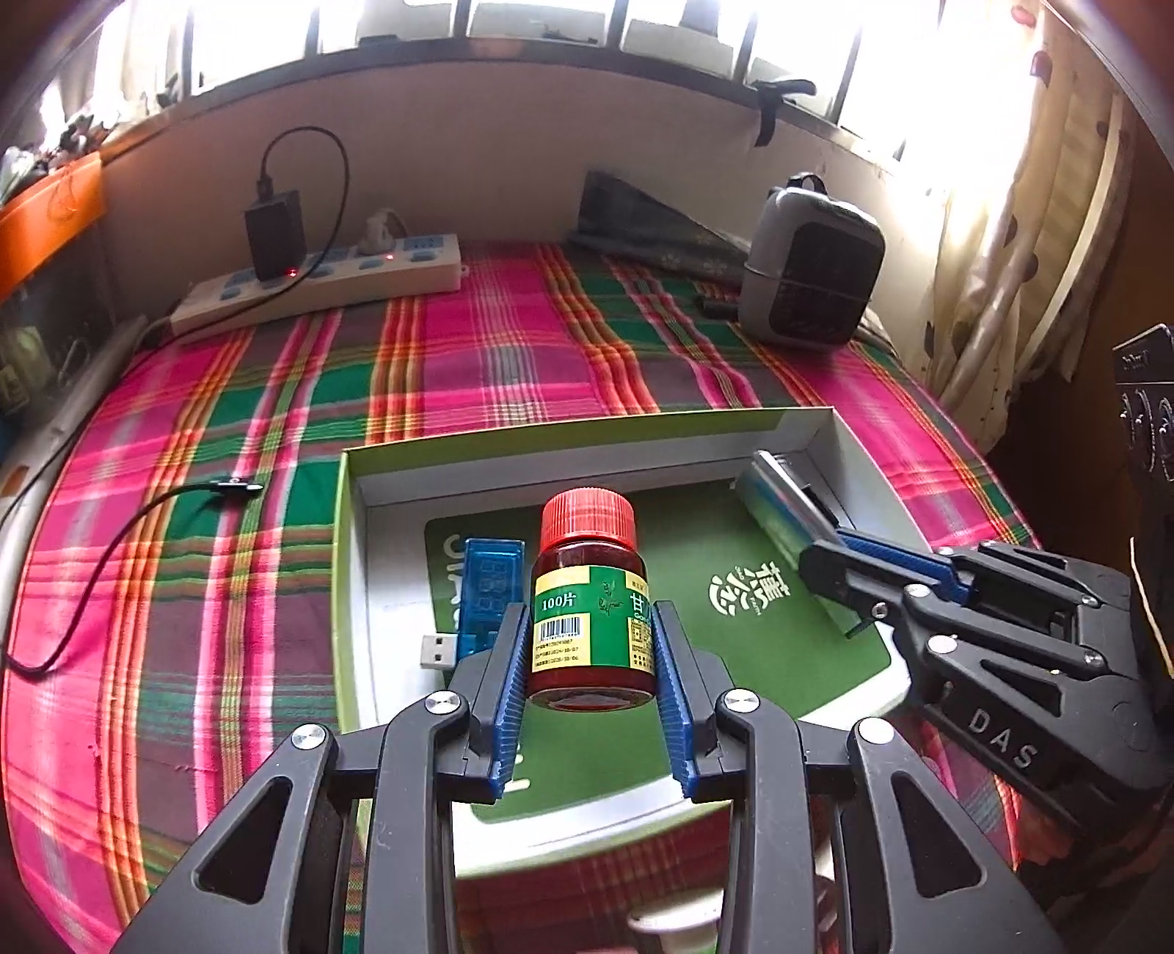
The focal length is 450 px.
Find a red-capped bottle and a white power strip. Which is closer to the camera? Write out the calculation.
Red-capped bottle: pixel (588, 607), depth ≈ 10.0 cm
White power strip: pixel (422, 263), depth ≈ 29.5 cm
Compare the depths: 10.0 < 29.5
Closer to the camera: red-capped bottle
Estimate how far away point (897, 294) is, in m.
0.52
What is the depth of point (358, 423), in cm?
21.2
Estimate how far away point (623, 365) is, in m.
0.27
